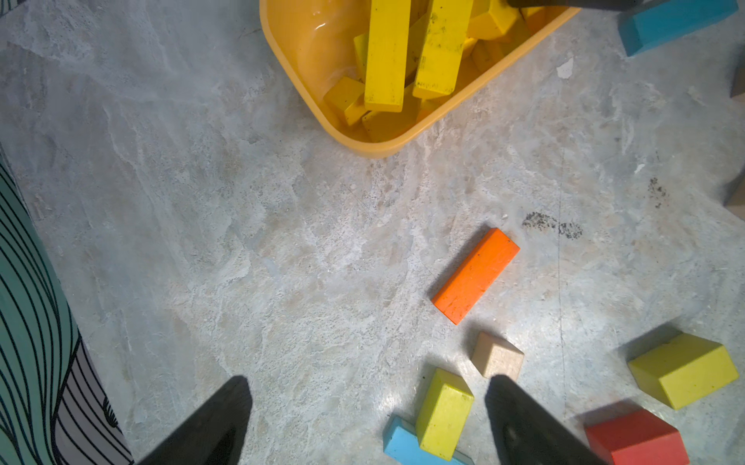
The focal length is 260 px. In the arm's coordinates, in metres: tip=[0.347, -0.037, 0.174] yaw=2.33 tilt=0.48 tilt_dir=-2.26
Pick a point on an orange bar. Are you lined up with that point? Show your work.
Orange bar: pixel (495, 250)
Spot straight below the gripper: (378, 292)
Offset right in the image ≈ 0.106 m
Offset up in the image ≈ 0.039 m
Image right, in the arm's axes = (cos(yaw), sin(yaw)) = (cos(2.33), sin(2.33)) = (-0.688, 0.725)
Image up, in the arm's axes = (-sin(yaw), cos(yaw)) = (-0.725, -0.688)
Move = offset right · image right + offset up · image up = 0.106 · (-0.688, 0.725) + 0.039 · (-0.725, -0.688) = (-0.101, 0.050) m
New position = tip + move = (0.347, -0.037) + (-0.101, 0.050) = (0.246, 0.013) m
Length of the move = √((-0.101)² + 0.050²) = 0.113 m
Lined up (within 0.02 m)? 0.113 ≥ 0.02, so no
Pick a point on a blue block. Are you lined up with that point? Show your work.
Blue block: pixel (671, 20)
Spot straight below the gripper: (378, 292)
Offset right in the image ≈ 0.258 m
Offset up in the image ≈ 0.230 m
Image right, in the arm's axes = (cos(yaw), sin(yaw)) = (cos(2.33), sin(2.33)) = (-0.688, 0.725)
Image up, in the arm's axes = (-sin(yaw), cos(yaw)) = (-0.725, -0.688)
Move = offset right · image right + offset up · image up = 0.258 · (-0.688, 0.725) + 0.230 · (-0.725, -0.688) = (-0.344, 0.029) m
New position = tip + move = (0.347, -0.037) + (-0.344, 0.029) = (0.003, -0.008) m
Length of the move = √((-0.344)² + 0.029²) = 0.345 m
Lined up (within 0.02 m)? 0.345 ≥ 0.02, so no
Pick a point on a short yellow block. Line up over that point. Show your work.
Short yellow block: pixel (448, 401)
Spot straight below the gripper: (378, 292)
Offset right in the image ≈ 0.060 m
Offset up in the image ≈ -0.080 m
Image right, in the arm's axes = (cos(yaw), sin(yaw)) = (cos(2.33), sin(2.33)) = (-0.688, 0.725)
Image up, in the arm's axes = (-sin(yaw), cos(yaw)) = (-0.725, -0.688)
Move = offset right · image right + offset up · image up = 0.060 · (-0.688, 0.725) + (-0.080) · (-0.725, -0.688) = (0.017, 0.099) m
New position = tip + move = (0.347, -0.037) + (0.017, 0.099) = (0.364, 0.062) m
Length of the move = √(0.017² + 0.099²) = 0.100 m
Lined up before the move (within 0.02 m)? 0.100 ≥ 0.02, so no
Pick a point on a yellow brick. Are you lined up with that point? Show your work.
Yellow brick: pixel (381, 36)
Spot straight below the gripper: (378, 292)
Offset right in the image ≈ 0.004 m
Offset up in the image ≈ 0.190 m
Image right, in the arm's axes = (cos(yaw), sin(yaw)) = (cos(2.33), sin(2.33)) = (-0.688, 0.725)
Image up, in the arm's axes = (-sin(yaw), cos(yaw)) = (-0.725, -0.688)
Move = offset right · image right + offset up · image up = 0.004 · (-0.688, 0.725) + 0.190 · (-0.725, -0.688) = (-0.141, -0.128) m
New position = tip + move = (0.347, -0.037) + (-0.141, -0.128) = (0.206, -0.165) m
Length of the move = √((-0.141)² + (-0.128)²) = 0.190 m
Lined up (within 0.02 m)? 0.190 ≥ 0.02, so no
